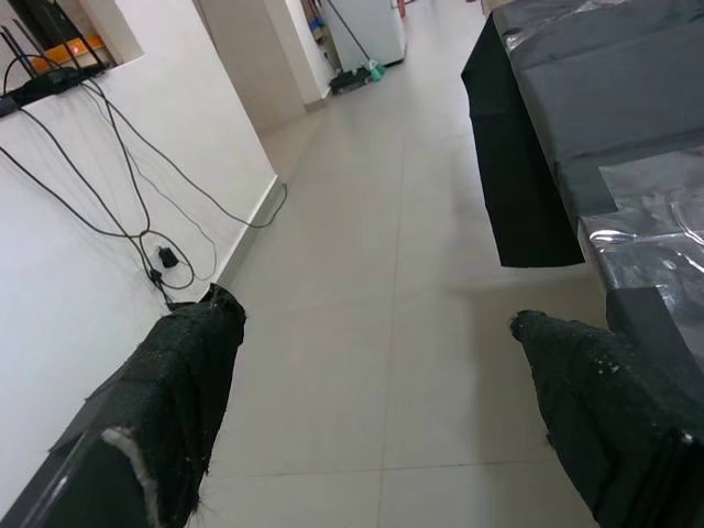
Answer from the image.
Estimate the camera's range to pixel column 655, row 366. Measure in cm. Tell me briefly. Pixel column 655, row 366 is at a depth of 7.0 centimetres.
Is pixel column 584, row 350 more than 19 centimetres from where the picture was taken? nope
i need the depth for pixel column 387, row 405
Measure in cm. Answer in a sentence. Along the camera's viewing axis, pixel column 387, row 405 is 107.4 centimetres out.
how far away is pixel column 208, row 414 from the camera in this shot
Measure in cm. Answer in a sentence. Seen from the camera, pixel column 208, row 414 lies at a depth of 8.2 centimetres.
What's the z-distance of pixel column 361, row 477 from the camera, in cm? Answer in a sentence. As far as I can tell, pixel column 361, row 477 is 94.6 centimetres from the camera.
